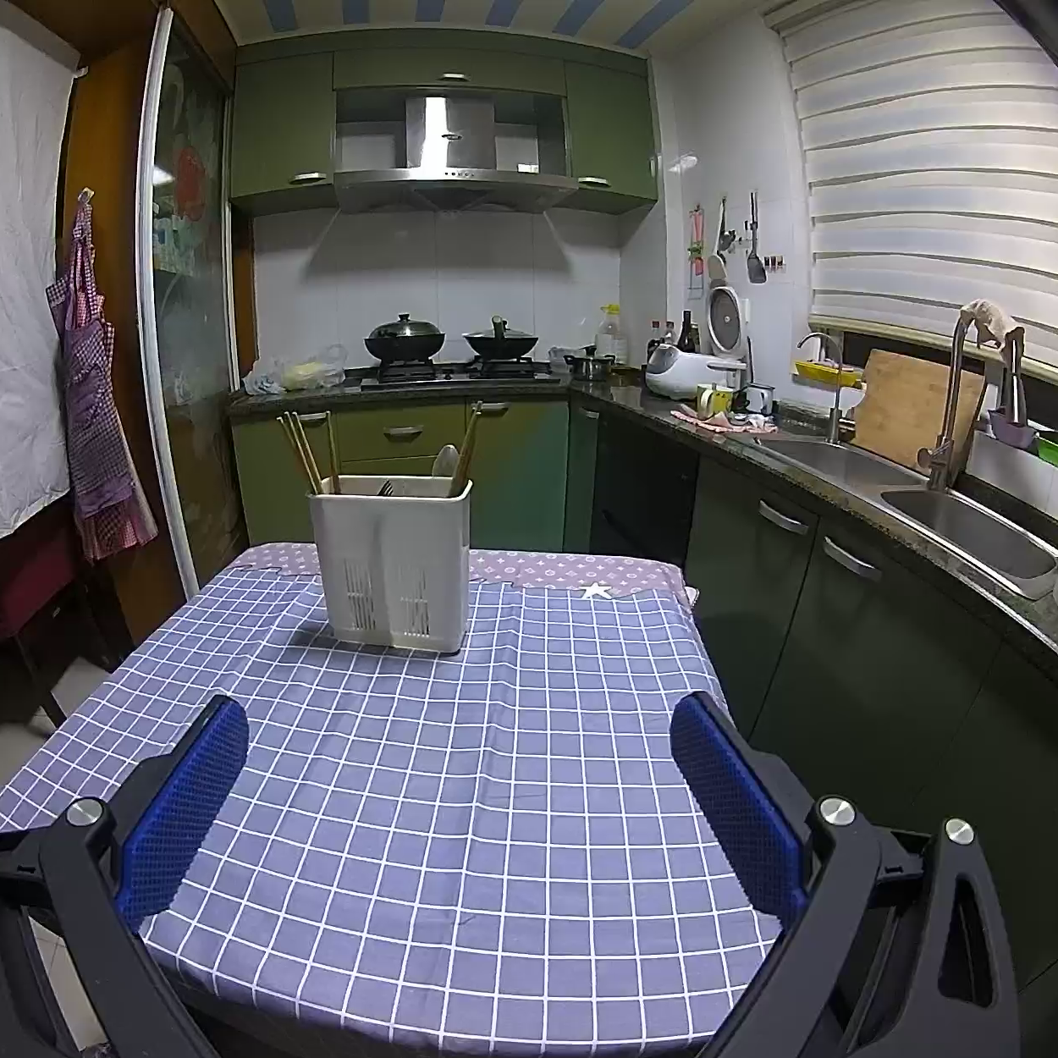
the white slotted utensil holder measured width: 139 millimeters
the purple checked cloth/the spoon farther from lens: the spoon
